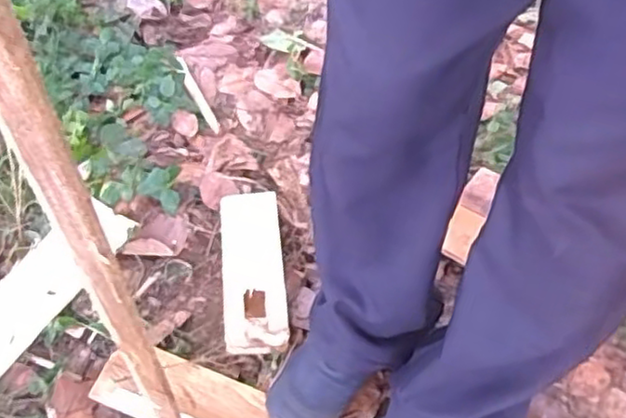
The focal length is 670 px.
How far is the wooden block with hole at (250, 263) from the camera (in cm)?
104.7
